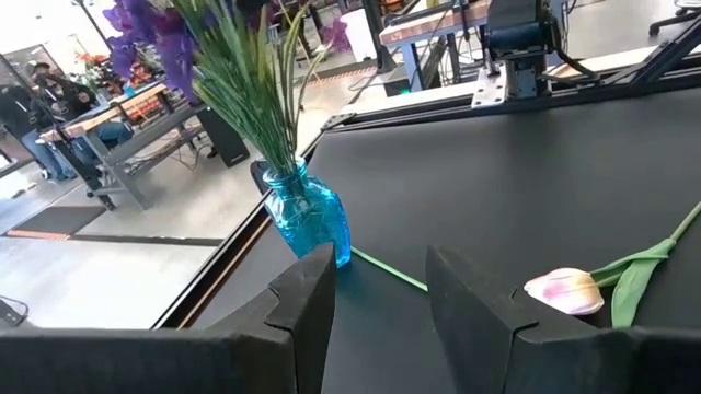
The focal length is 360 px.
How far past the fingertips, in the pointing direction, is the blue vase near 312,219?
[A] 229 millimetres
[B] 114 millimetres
A
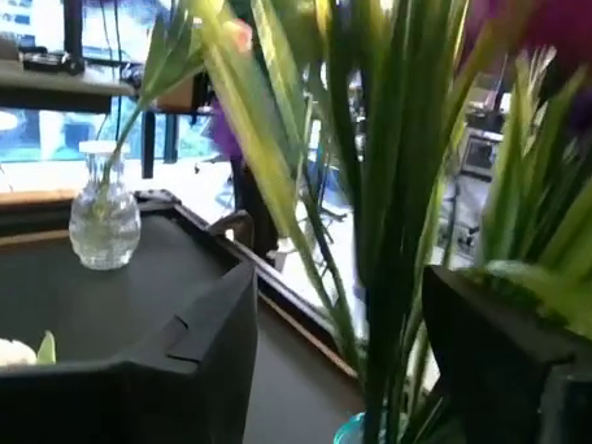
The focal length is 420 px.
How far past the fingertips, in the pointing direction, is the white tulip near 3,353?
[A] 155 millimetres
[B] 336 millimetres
A
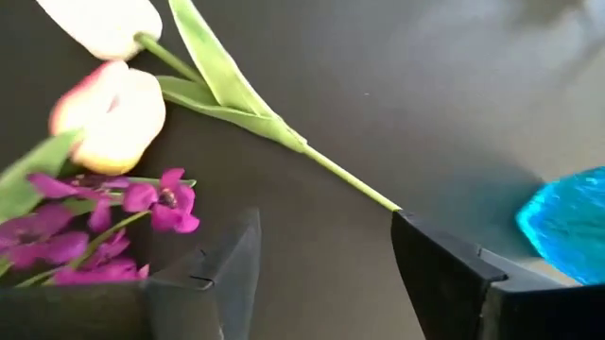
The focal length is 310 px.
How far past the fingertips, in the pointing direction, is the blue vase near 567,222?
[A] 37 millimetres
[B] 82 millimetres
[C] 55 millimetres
C
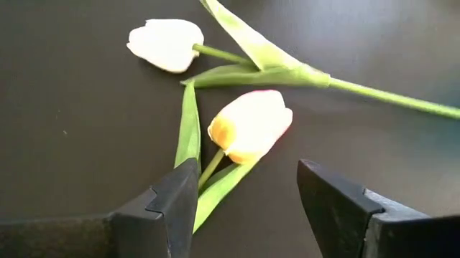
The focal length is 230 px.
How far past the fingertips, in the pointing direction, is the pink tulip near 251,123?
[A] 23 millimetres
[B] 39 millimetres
A
